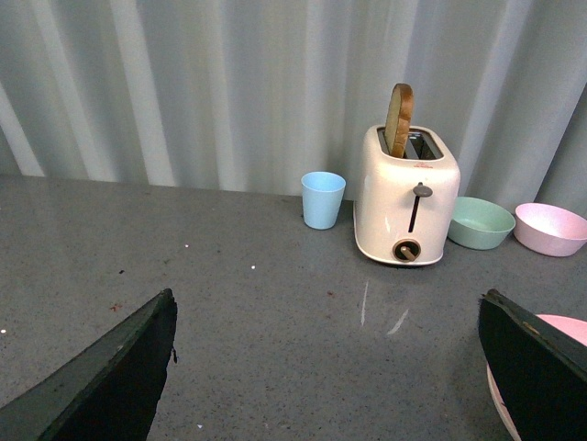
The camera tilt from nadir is 59 deg.
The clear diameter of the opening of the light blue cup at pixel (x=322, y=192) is 70 mm.
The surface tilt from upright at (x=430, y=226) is 2 deg.
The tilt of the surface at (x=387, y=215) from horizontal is 89 deg.
